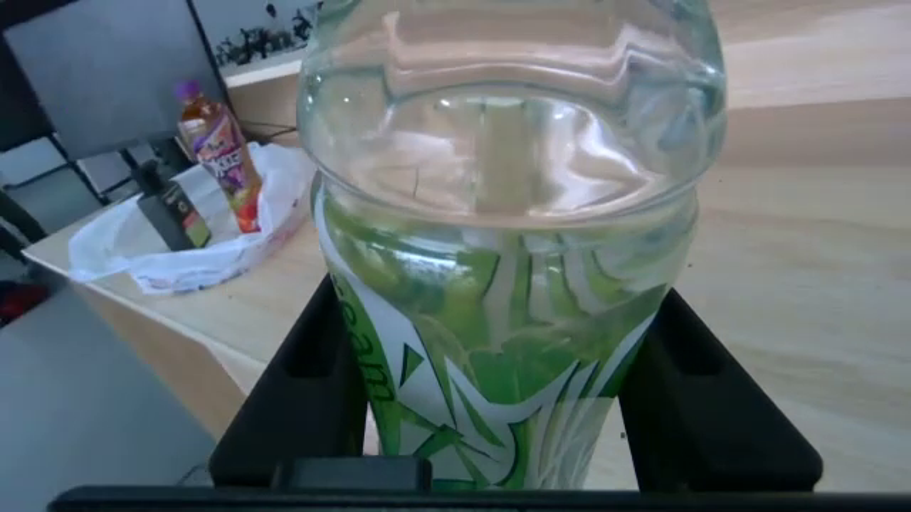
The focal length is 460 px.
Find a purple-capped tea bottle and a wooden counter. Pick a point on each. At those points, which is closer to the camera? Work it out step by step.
Purple-capped tea bottle: pixel (219, 154), depth ≈ 56.9 cm
Wooden counter: pixel (819, 270), depth ≈ 29.3 cm
Compare the depths: 29.3 < 56.9
Answer: wooden counter
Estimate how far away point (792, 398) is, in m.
0.24
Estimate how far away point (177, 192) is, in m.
0.66
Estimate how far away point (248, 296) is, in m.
0.53
